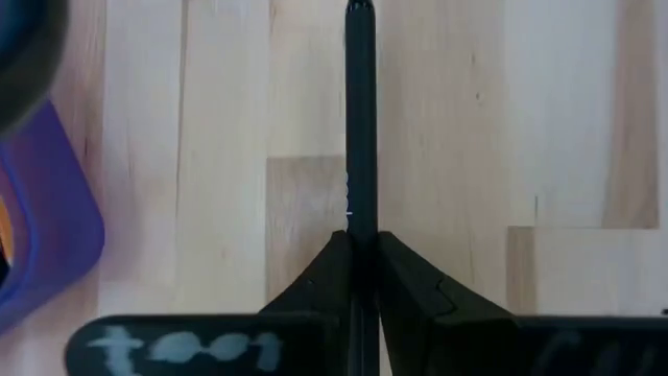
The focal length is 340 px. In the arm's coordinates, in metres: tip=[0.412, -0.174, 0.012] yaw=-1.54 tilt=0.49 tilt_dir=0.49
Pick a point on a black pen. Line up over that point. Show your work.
Black pen: at (361, 124)
Where the gripper would land: (374, 245)
Offset right in the picture ≈ -0.001 m
Offset up in the picture ≈ 0.039 m
Picture right, in the arm's axes = (cos(yaw), sin(yaw)) = (cos(-1.54), sin(-1.54)) = (0.031, -1.000)
Picture up, in the arm's axes = (-sin(yaw), cos(yaw)) = (1.000, 0.031)
Move = offset right × picture right + offset up × picture up = -0.001 × (0.031, -1.000) + 0.039 × (1.000, 0.031) = (0.039, 0.002) m
Goal = tip + move = (0.412, -0.174) + (0.039, 0.002) = (0.451, -0.172) m
Length of the move = √(0.039² + 0.002²) = 0.039 m
Already lined up (within 0.02 m)? 0.039 ≥ 0.02, so no
